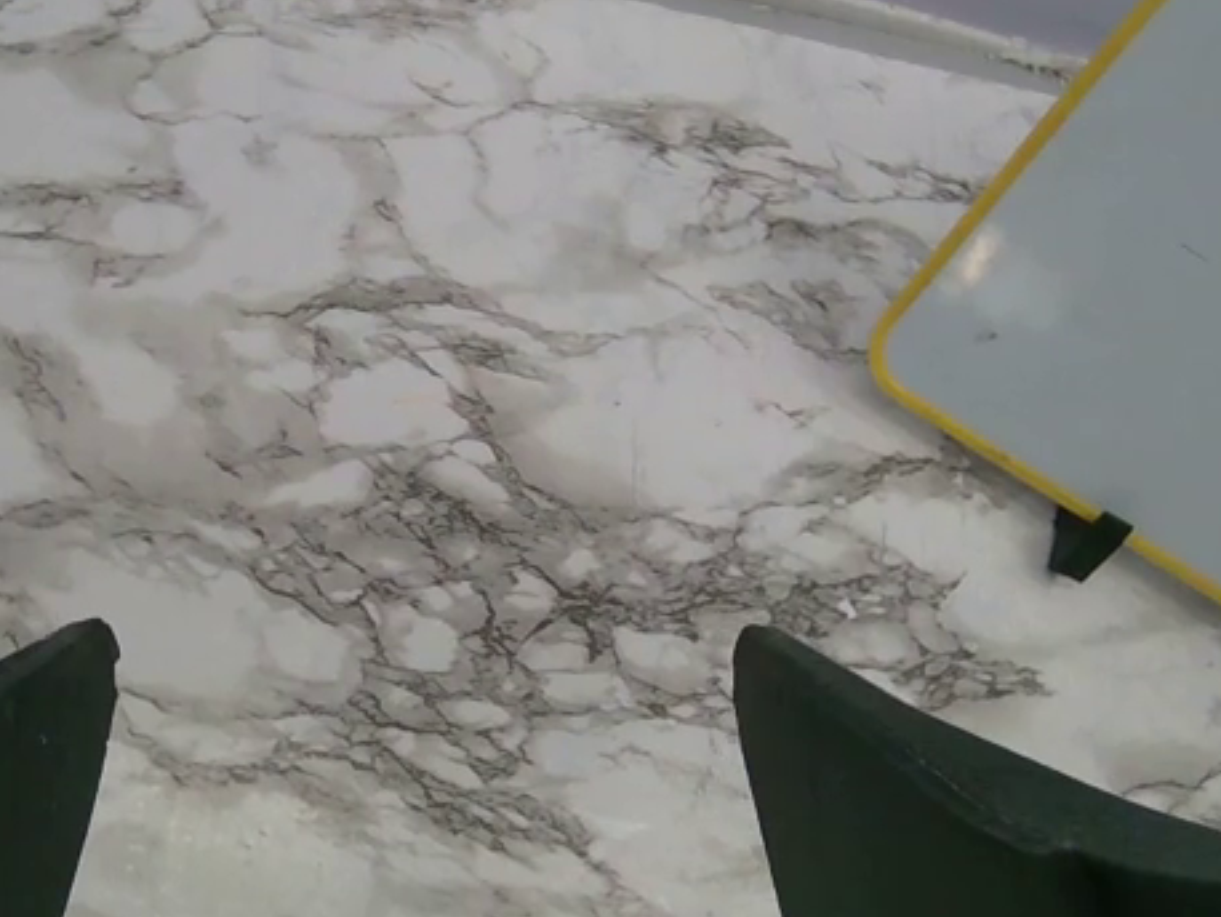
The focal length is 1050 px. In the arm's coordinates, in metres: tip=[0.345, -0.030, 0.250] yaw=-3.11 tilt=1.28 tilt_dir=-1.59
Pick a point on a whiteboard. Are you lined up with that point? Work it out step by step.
Whiteboard: pixel (1110, 329)
Spot straight below the gripper: (332, 832)
Gap right in the image: about 0.278 m
Gap up in the image: about 0.178 m
Image right, in the arm's axes = (cos(yaw), sin(yaw)) = (cos(-3.11), sin(-3.11)) = (-1.000, -0.032)
Image up, in the arm's axes = (-sin(yaw), cos(yaw)) = (0.032, -1.000)
Move = gap right * image right + gap up * image up = 0.278 * (-1.000, -0.032) + 0.178 * (0.032, -1.000) = (-0.272, -0.187) m
New position = tip + move = (0.345, -0.030) + (-0.272, -0.187) = (0.073, -0.217) m
Distance to move = sqrt((-0.272)^2 + (-0.187)^2) = 0.330 m
Lined up (within 0.02 m)? 0.330 >= 0.02, so no
